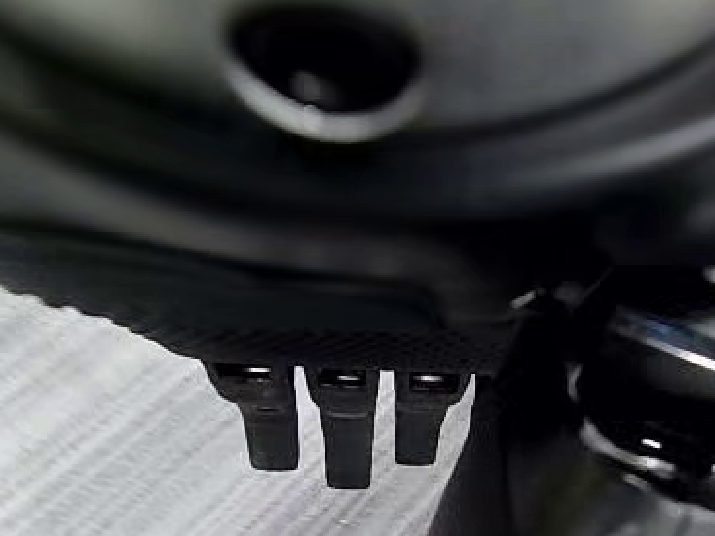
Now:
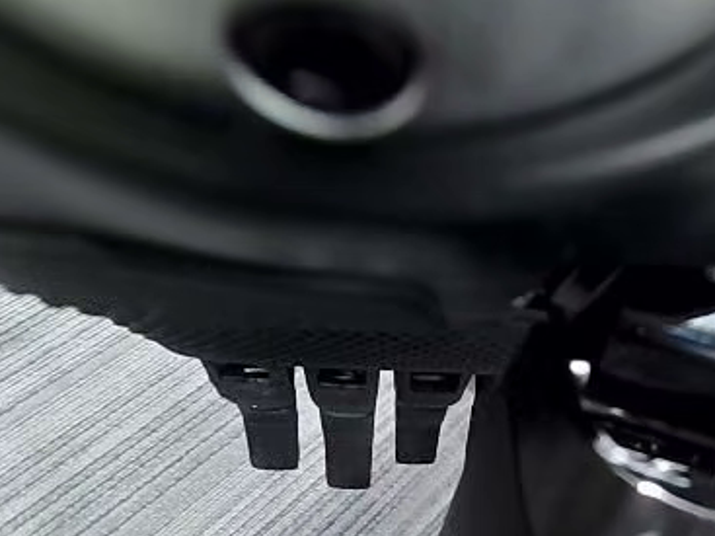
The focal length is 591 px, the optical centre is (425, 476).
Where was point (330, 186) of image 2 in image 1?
on the gripper
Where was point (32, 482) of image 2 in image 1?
[23, 482]
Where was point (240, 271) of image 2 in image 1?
on the gripper
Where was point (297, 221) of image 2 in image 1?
on the gripper
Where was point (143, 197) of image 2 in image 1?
on the gripper
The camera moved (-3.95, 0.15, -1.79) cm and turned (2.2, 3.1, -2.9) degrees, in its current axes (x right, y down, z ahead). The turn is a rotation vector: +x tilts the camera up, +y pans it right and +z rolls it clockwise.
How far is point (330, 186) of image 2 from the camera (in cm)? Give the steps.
Match in image 1: it moves with the camera, so can't triangulate
Depth ≈ 4.9 cm
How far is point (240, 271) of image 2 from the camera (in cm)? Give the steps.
Match in image 1: it moves with the camera, so can't triangulate
Depth ≈ 5.6 cm
